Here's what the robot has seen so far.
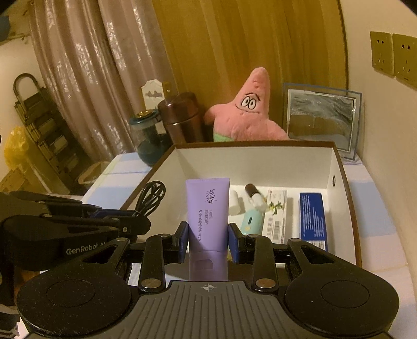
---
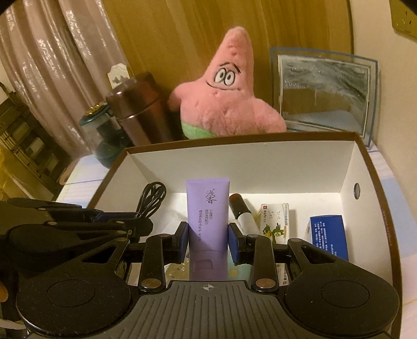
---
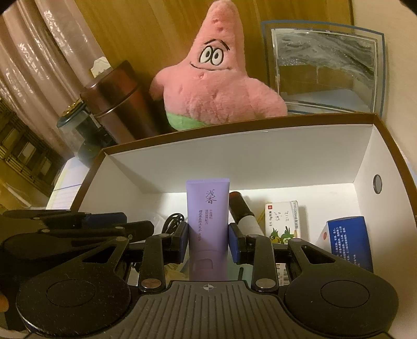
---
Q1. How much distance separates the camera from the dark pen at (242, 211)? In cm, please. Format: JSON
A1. {"answer_cm": 22.3}

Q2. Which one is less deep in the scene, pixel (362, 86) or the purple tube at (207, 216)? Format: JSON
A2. {"answer": "purple tube at (207, 216)"}

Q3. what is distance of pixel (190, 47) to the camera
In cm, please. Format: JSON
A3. {"answer_cm": 29.5}

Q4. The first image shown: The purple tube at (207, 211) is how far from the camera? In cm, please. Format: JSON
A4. {"answer_cm": 14.6}

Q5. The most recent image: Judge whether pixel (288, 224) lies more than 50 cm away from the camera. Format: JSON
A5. {"answer": false}

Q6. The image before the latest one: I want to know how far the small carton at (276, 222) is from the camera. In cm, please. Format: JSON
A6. {"answer_cm": 24.1}

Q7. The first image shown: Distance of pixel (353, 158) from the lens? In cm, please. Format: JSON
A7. {"answer_cm": 39.9}

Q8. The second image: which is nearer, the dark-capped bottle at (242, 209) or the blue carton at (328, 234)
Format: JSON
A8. {"answer": "blue carton"}

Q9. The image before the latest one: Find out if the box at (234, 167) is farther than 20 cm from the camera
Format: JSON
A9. {"answer": true}

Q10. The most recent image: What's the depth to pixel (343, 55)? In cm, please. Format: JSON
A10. {"answer_cm": 20.9}

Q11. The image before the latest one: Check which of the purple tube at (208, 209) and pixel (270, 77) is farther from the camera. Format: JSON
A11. {"answer": "pixel (270, 77)"}

